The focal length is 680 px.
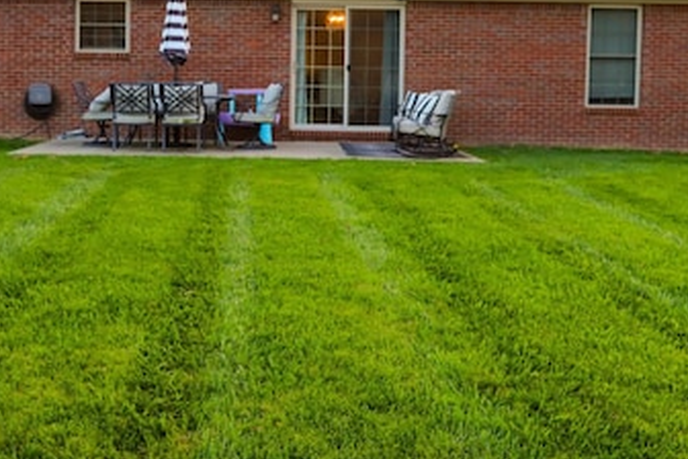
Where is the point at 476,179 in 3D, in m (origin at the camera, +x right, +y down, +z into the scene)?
(1.38, -0.56, 7.51)

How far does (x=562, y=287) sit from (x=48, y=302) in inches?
108

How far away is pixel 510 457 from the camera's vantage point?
7.49 feet

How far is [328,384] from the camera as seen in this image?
8.74ft

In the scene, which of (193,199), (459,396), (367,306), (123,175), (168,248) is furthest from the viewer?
(123,175)

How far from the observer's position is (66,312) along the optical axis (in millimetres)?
3175

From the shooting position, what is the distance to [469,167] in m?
8.42

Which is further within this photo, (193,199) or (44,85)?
(44,85)

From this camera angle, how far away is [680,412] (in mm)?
2652

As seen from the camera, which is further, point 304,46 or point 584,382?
point 304,46

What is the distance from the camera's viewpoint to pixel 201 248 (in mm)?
4368

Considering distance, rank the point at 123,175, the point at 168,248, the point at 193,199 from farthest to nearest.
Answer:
1. the point at 123,175
2. the point at 193,199
3. the point at 168,248

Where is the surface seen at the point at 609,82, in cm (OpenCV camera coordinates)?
(432, -246, 1172)

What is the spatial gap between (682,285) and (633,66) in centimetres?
860

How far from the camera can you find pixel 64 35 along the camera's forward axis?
1042 cm

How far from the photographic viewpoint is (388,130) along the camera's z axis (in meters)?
11.7

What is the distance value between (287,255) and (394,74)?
8.15m

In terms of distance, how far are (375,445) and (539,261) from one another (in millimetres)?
2516

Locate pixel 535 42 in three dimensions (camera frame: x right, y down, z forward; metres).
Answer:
(3.09, -3.09, 11.36)

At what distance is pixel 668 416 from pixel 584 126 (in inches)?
387

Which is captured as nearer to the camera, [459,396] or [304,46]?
[459,396]

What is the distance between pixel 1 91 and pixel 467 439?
10.5m

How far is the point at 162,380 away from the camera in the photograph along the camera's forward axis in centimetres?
261
